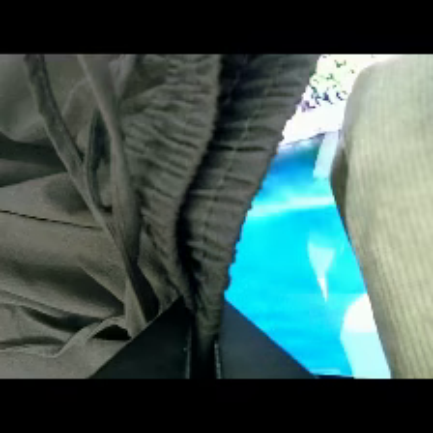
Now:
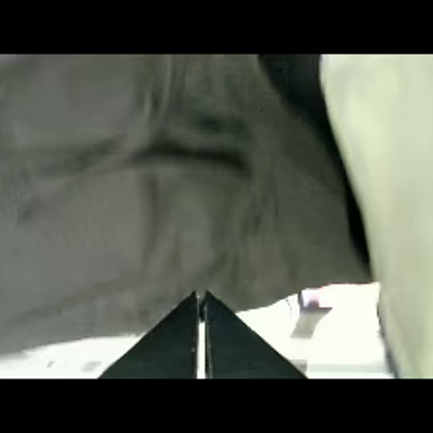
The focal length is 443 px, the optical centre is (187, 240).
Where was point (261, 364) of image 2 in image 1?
on the gripper
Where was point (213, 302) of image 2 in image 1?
on the gripper
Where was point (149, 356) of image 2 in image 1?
on the gripper
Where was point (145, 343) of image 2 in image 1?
on the gripper
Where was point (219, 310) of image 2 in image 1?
on the gripper
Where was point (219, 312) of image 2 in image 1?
on the gripper
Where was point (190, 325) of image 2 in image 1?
on the gripper
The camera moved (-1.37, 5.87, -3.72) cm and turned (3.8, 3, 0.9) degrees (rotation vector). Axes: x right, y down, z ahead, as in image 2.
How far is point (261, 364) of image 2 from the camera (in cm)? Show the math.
Same point in image 1: it moves with the camera, so can't triangulate
Depth by eye: about 13.0 cm
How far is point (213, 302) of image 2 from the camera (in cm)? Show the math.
Same point in image 1: it moves with the camera, so can't triangulate
Depth by eye: about 18.0 cm
